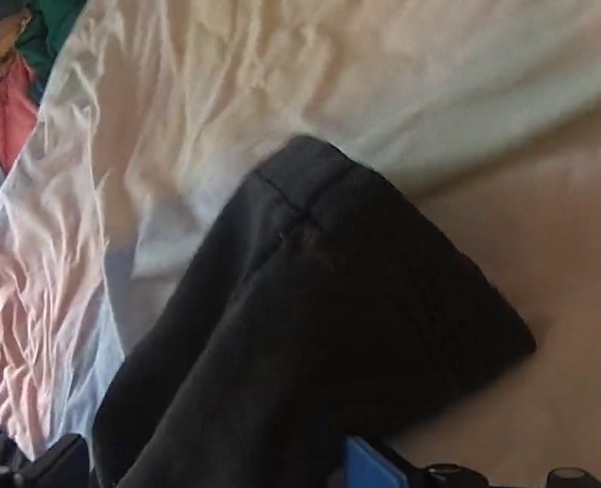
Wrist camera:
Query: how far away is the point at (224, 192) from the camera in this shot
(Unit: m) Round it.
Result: 0.36 meters
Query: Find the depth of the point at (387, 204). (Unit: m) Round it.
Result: 0.16 meters
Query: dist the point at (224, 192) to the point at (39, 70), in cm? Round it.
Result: 113 centimeters
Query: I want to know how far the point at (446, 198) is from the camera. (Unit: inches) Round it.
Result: 9 inches
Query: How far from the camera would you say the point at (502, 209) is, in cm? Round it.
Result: 21 centimeters
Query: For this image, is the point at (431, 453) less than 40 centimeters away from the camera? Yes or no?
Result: yes
